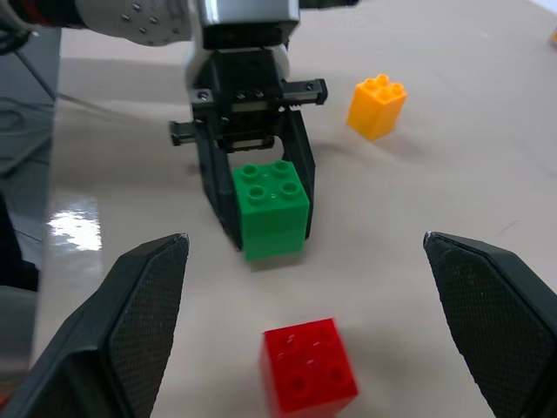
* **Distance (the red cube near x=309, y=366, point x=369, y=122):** 19.9 centimeters
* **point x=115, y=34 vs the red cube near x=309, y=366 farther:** Point x=115, y=34
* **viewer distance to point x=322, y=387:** 13.1 centimeters
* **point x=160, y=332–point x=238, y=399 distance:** 9.5 centimeters
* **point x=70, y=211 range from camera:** 20.8 centimeters
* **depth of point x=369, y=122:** 27.2 centimeters
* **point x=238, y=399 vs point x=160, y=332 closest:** Point x=160, y=332
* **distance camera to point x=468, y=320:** 8.0 centimeters
